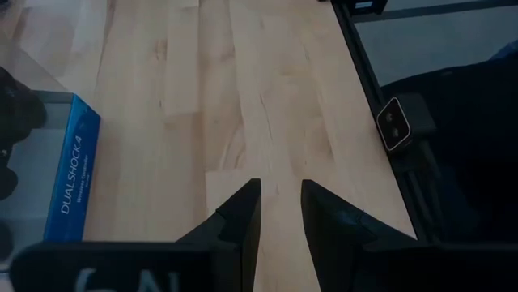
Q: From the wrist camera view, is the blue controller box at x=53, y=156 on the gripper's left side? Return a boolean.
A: True
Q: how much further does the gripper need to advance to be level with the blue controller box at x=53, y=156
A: Estimated 128 millimeters.
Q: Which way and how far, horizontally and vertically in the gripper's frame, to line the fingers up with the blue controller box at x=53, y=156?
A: The gripper should go 205 millimeters to the left and 35 millimeters down.
